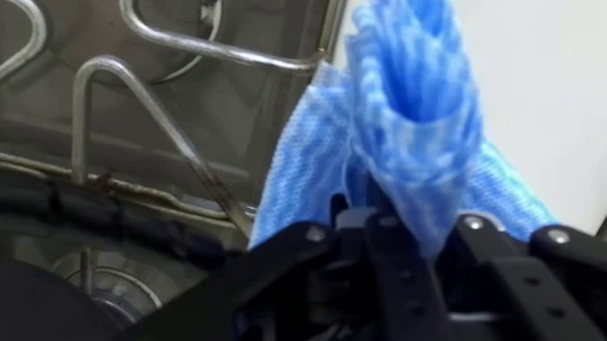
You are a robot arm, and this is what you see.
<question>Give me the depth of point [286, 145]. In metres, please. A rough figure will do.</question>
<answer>0.17 m</answer>
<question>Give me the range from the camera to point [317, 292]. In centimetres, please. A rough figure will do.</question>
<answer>12 cm</answer>
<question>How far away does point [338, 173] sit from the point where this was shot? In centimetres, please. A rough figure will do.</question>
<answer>16 cm</answer>
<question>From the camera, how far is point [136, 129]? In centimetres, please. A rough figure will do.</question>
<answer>30 cm</answer>
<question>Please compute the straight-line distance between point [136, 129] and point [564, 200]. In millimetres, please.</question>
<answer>243 mm</answer>
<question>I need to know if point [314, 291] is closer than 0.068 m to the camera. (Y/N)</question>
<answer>N</answer>
